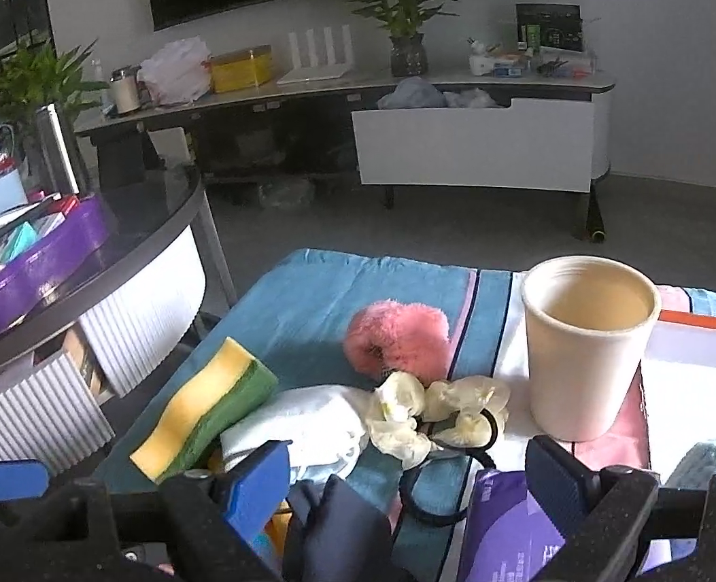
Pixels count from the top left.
Euclidean the surface at (237, 393)–the surface at (451, 332): 21.4 cm
closest between the surface at (245, 416) and the surface at (632, 120): the surface at (245, 416)
estimated depth of the surface at (281, 60): 163.7 cm
which nearer the surface at (399, 58) vs the surface at (451, 332): the surface at (451, 332)
camera depth of the surface at (432, 500): 29.3 cm
spatial distance the surface at (281, 60) to the surface at (245, 416): 160.2 cm
line length the surface at (632, 120) to the surface at (399, 58): 75.7 cm
